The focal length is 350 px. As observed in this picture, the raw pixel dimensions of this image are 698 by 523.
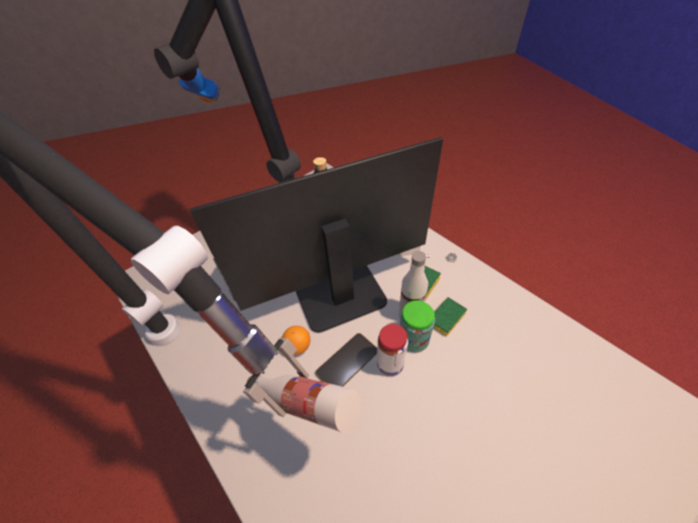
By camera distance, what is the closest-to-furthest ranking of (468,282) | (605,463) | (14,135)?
1. (14,135)
2. (605,463)
3. (468,282)

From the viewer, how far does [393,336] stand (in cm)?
73.2

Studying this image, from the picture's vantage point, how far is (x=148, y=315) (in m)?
0.82

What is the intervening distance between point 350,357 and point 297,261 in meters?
0.26

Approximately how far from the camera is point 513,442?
71.5 centimetres

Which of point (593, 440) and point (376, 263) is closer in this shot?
point (593, 440)

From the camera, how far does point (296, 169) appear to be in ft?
3.85

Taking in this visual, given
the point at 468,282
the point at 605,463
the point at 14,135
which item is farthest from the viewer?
the point at 468,282

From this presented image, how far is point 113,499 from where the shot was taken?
123.2 cm

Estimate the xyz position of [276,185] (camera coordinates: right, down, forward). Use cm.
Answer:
(-13.2, -13.8, 64.0)

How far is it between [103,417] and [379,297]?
1281 millimetres

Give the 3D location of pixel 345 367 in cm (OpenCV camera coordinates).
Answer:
(-0.9, 24.8, 82.7)

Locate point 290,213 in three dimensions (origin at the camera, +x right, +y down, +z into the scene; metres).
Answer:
(-0.114, -0.094, 0.696)

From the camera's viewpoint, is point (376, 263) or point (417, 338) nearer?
point (417, 338)

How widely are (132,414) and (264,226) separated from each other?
1.23 meters

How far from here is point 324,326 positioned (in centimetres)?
90.0

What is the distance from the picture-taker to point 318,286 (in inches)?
38.77

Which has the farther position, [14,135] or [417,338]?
[417,338]

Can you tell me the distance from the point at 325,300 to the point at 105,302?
145.5 centimetres

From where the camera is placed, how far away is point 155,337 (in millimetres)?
873

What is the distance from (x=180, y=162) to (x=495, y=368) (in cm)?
259.1

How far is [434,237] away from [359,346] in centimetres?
44.1

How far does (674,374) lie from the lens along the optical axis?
56.11 inches
